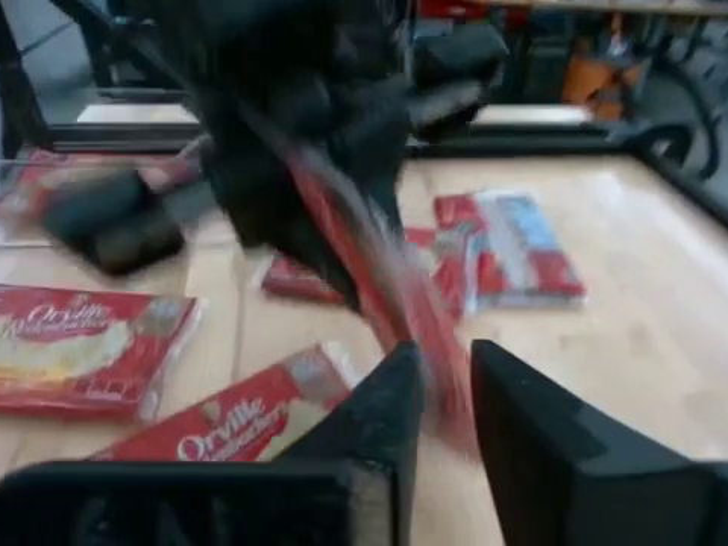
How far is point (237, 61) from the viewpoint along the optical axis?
17.0 centimetres

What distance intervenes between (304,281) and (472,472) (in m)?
0.190

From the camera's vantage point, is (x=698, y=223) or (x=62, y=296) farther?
(x=698, y=223)

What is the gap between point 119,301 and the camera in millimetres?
360

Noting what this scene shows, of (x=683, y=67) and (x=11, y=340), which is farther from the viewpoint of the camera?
(x=683, y=67)

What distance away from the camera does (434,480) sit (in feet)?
0.886

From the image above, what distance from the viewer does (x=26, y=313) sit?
0.350m

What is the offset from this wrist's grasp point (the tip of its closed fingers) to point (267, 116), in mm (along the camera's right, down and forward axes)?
(-51, -73, 64)

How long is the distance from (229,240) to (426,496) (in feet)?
0.922

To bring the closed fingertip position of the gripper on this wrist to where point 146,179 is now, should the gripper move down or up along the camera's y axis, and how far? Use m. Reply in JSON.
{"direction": "up", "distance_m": 0.052}

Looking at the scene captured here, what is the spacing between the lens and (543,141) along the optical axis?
1.995 ft

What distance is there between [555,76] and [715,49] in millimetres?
1604

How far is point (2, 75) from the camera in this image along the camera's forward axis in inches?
18.95

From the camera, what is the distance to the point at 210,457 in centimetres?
26.6

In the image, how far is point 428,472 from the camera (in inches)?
10.77

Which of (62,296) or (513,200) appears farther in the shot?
(513,200)

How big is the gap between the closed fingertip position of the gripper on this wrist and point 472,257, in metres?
0.314

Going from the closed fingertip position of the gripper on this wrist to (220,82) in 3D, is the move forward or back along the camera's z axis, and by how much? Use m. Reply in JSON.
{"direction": "forward", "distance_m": 0.065}

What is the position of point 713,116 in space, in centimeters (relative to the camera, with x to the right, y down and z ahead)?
(207.9, -93.4, 276.4)

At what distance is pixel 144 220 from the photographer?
7.17 inches

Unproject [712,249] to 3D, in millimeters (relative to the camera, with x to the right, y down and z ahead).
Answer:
(343, -23, 458)

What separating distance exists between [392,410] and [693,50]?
429.5 cm

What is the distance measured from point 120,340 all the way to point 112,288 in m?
0.078

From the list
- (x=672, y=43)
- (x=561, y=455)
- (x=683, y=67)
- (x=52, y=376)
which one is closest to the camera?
(x=561, y=455)

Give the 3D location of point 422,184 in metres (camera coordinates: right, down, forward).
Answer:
(0.066, -0.098, 0.542)

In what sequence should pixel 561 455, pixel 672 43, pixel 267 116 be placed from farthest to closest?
pixel 672 43 → pixel 267 116 → pixel 561 455

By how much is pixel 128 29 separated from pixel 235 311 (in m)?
0.302
